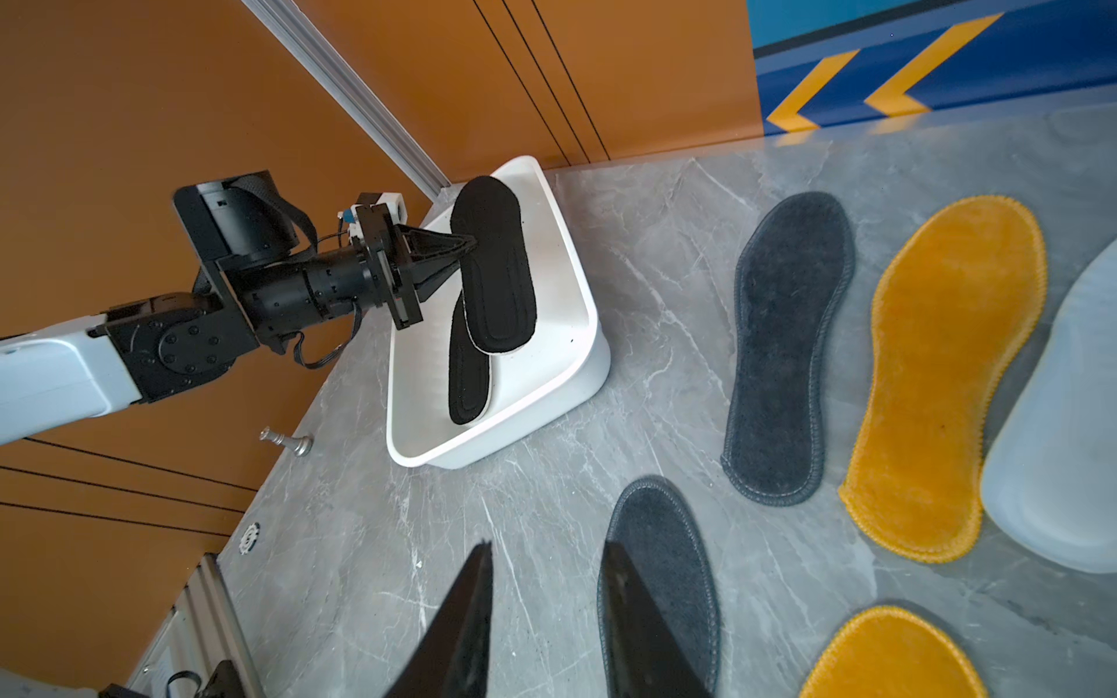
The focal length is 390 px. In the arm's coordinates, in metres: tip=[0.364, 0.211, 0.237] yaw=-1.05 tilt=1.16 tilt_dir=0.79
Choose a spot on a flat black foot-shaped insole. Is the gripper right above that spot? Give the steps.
Flat black foot-shaped insole: pixel (492, 266)
Where the gripper would land: (730, 612)
Offset right in the image ≈ -0.142 m
Offset up in the image ≈ 0.275 m
Image right, in the arm's axes = (cos(yaw), sin(yaw)) = (cos(-1.05), sin(-1.05)) = (0.498, -0.867)
Image up, in the arm's axes = (-sin(yaw), cos(yaw)) = (0.867, 0.498)
Move = offset right × image right + offset up × image up = -0.142 × (0.498, -0.867) + 0.275 × (0.867, 0.498) = (0.168, 0.260) m
Target = tip + move = (0.364, 0.211) + (0.168, 0.260) = (0.532, 0.471) m
Length of the move = √(0.168² + 0.260²) = 0.310 m
Lined up (within 0.02 m)? 0.310 ≥ 0.02, so no
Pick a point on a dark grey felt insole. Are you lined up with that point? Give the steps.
Dark grey felt insole: pixel (666, 574)
Where the gripper would land: (730, 612)
Offset right in the image ≈ -0.037 m
Offset up in the image ≈ 0.021 m
Image right, in the arm's axes = (cos(yaw), sin(yaw)) = (cos(-1.05), sin(-1.05)) = (0.498, -0.867)
Image up, in the arm's axes = (-sin(yaw), cos(yaw)) = (0.867, 0.498)
Move = offset right × image right + offset up × image up = -0.037 × (0.498, -0.867) + 0.021 × (0.867, 0.498) = (0.000, 0.043) m
Target = tip + move = (0.364, 0.211) + (0.000, 0.043) = (0.364, 0.254) m
Length of the move = √(0.000² + 0.043²) = 0.043 m
Lined up (within 0.02 m)? 0.043 ≥ 0.02, so no
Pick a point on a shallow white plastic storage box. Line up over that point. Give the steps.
Shallow white plastic storage box: pixel (596, 362)
Where the gripper would land: (730, 612)
Offset right in the image ≈ -0.058 m
Offset up in the image ≈ 0.170 m
Image right, in the arm's axes = (cos(yaw), sin(yaw)) = (cos(-1.05), sin(-1.05)) = (0.498, -0.867)
Image up, in the arm's axes = (-sin(yaw), cos(yaw)) = (0.867, 0.498)
Move = offset right × image right + offset up × image up = -0.058 × (0.498, -0.867) + 0.170 × (0.867, 0.498) = (0.119, 0.135) m
Target = tip + move = (0.364, 0.211) + (0.119, 0.135) = (0.483, 0.346) m
Length of the move = √(0.119² + 0.135²) = 0.180 m
Lined up before moving (within 0.02 m)? 0.180 ≥ 0.02, so no
